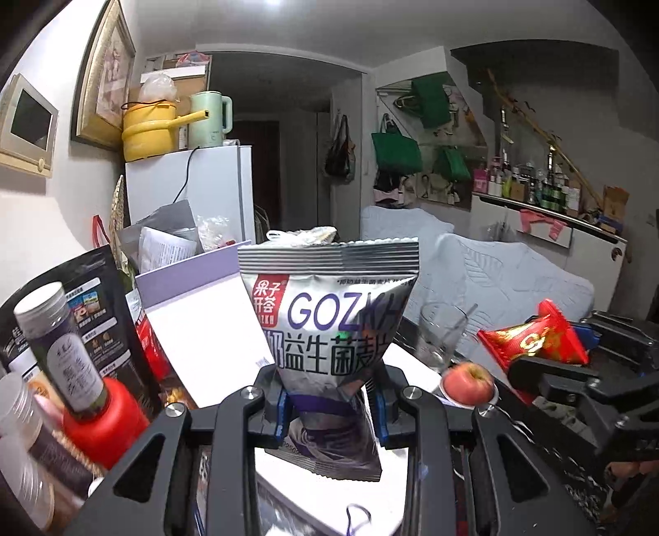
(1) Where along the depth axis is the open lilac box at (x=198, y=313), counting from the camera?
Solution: 35.1 cm.
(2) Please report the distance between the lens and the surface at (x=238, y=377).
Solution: 30.5 cm.
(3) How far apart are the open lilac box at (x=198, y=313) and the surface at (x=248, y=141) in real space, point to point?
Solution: 365.4 cm.
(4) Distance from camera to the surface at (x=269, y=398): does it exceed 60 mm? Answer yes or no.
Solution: Yes.
